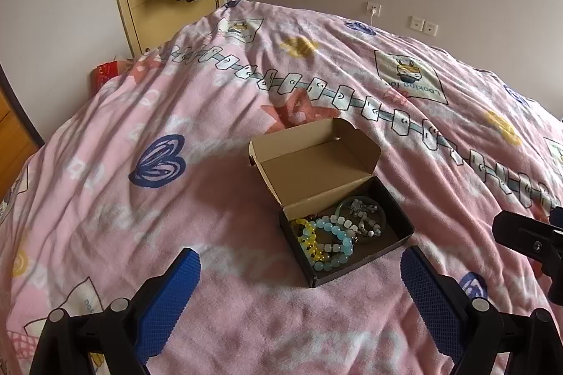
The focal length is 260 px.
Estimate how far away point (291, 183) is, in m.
0.36
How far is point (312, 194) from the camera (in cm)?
34.0
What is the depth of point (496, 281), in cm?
28.7
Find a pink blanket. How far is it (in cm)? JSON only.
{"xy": [148, 173], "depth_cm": 38.0}
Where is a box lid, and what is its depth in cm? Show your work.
Location: (304, 162)
Edge pixels: (261, 175), (369, 138)
Apparent size = sqrt((369 - 261)**2 + (175 - 138)**2) = 114 px
True size ~ 17.6 cm
Distance from the camera = focal length * true size / apparent size = 260 * 17.6 / 114 = 40.1 cm
